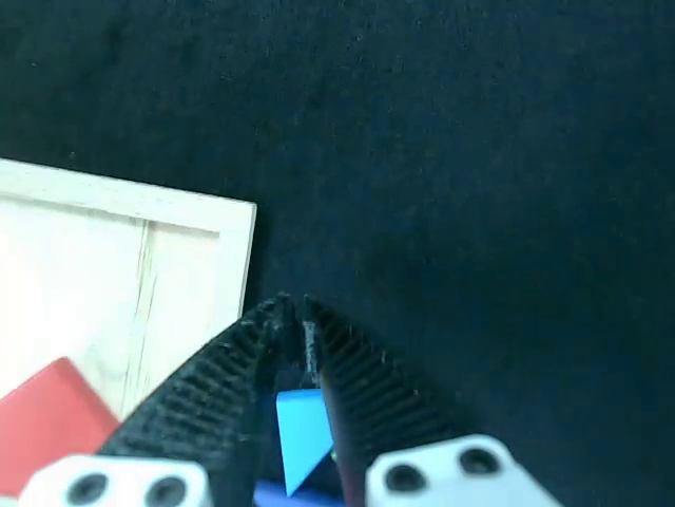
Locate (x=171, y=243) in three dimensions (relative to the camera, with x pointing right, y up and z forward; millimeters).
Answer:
(-53, 1, 160)

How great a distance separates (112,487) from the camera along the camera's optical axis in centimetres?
7.2

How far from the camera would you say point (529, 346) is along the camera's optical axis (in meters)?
0.166

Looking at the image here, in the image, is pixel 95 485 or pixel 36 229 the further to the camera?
pixel 36 229

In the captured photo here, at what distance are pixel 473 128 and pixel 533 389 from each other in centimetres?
9.2

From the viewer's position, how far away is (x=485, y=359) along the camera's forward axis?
0.166 metres

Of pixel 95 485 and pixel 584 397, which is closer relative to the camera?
pixel 95 485

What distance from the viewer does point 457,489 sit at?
7.3 cm

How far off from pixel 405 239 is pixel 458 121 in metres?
0.042

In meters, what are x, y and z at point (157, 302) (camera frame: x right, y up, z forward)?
(-0.059, -0.019, 0.162)

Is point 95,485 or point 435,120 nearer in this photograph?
point 95,485

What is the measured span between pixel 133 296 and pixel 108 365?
0.084 ft

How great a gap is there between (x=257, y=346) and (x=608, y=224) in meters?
0.126

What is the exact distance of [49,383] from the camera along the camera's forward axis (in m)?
0.160

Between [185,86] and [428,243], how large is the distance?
9.6cm

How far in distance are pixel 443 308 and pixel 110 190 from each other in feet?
0.387

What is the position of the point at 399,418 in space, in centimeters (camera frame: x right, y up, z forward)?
(1.3, -3.2, 9.0)

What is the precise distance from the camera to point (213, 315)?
0.161 m

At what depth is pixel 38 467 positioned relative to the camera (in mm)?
162

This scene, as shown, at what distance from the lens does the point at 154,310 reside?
0.533ft

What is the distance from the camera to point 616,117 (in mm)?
159
